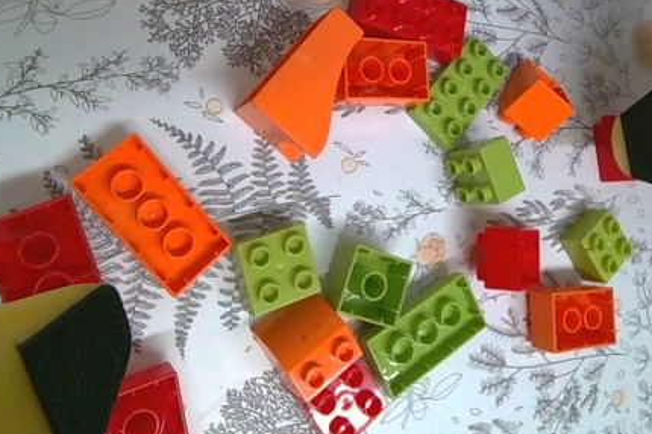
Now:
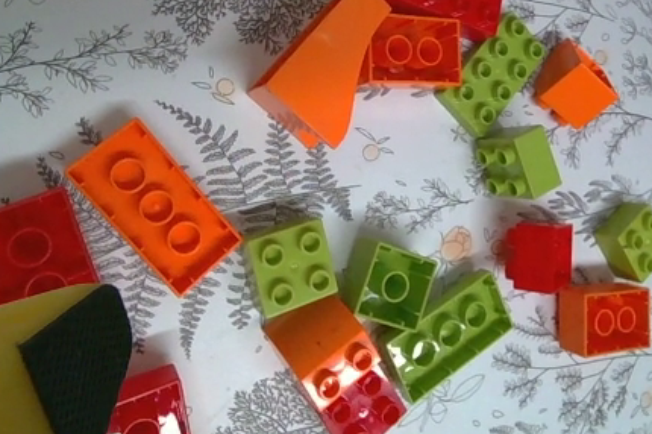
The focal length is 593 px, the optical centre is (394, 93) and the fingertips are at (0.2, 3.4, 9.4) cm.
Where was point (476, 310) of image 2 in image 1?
[451, 310]
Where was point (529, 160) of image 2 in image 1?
[494, 167]
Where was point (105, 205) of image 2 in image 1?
[106, 213]
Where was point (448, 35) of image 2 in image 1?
[416, 56]
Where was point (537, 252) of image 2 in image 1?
[505, 254]
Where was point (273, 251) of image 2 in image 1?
[261, 252]
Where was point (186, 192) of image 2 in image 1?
[180, 201]
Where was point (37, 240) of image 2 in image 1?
[45, 243]
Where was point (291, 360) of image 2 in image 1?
[279, 355]
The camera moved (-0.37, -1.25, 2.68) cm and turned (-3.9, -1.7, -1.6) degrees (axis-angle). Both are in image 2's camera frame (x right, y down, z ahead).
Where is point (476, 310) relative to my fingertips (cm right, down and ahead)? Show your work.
In image 1: (451, 310)
Lens distortion: small
Without the rotation = (451, 310) rotated by (3.9, 1.7, 1.6) degrees = (462, 268)
Shift in y = 268 - 310 = -42 px
Pixels from centre = 268 - 93 = 175 px
Depth = (focal length × move down - pixels from centre × move ahead) / shift = (593 × (-1.25) - 175 × 2.68) / (-42) = (-741.25 - 469) / (-42) = -1210.25 / (-42) = 28.8 cm
Right of the camera = (x - centre x) × depth / focal length = (476 - 394) × 28.8 / 593 = 4.0 cm
Down from the camera = (y - centre y) × depth / focal length = (310 - 93) × 28.8 / 593 = 10.5 cm
From the fingertips = (right, down, depth) - fingertips = (4.0, 10.5, 28.8) - (0.2, 3.4, 9.4) = (3.8, 7.1, 19.4) cm
Would the fingertips close on that exact spot? no
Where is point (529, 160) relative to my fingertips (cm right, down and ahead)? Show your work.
In image 1: (494, 167)
Lens distortion: small
Without the rotation = (494, 167) rotated by (3.9, 1.7, 1.6) degrees = (510, 130)
Shift in y = 130 - 160 = -30 px
Pixels from centre = 130 - 93 = 37 px
Depth = (focal length × move down - pixels from centre × move ahead) / shift = (593 × (-1.25) - 37 × 2.68) / (-30) = (-741.25 - 99.16) / (-30) = -840.41 / (-30) = 28.0 cm
Right of the camera = (x - centre x) × depth / focal length = (529 - 394) × 28.0 / 593 = 6.4 cm
Down from the camera = (y - centre y) × depth / focal length = (160 - 93) × 28.0 / 593 = 3.2 cm
From the fingertips = (right, down, depth) - fingertips = (6.4, 3.2, 28.0) - (0.2, 3.4, 9.4) = (6.2, -0.2, 18.6) cm
Would the fingertips close on that exact spot? no
